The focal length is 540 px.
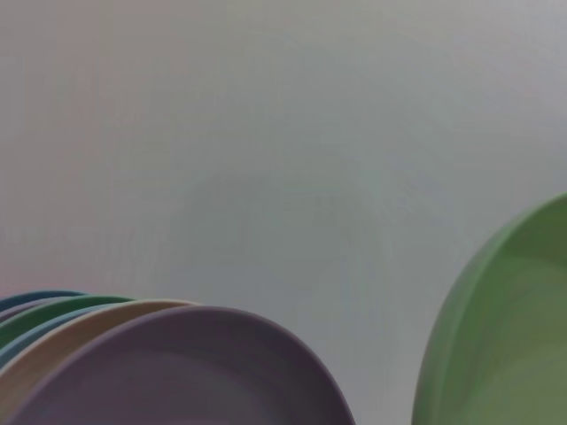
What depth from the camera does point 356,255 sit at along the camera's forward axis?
16.46 inches

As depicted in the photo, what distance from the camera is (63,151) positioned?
367 mm

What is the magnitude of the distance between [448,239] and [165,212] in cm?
22.7

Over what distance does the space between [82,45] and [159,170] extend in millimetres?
99

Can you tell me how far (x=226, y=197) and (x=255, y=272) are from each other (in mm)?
59

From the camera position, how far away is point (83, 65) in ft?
1.225

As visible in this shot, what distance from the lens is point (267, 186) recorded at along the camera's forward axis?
1.324 feet

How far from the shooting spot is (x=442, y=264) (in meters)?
0.438

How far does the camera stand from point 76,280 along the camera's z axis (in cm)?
36.4

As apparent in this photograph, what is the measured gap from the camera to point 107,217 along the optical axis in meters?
0.371

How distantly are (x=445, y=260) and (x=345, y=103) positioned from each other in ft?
0.494

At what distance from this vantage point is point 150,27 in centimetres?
38.7

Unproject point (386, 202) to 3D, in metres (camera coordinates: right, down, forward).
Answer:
(0.087, -0.010, 0.428)

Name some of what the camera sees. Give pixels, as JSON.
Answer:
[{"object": "lilac plate", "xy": [190, 373]}]

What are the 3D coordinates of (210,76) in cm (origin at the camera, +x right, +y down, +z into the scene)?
(-4.9, -10.2, 39.8)
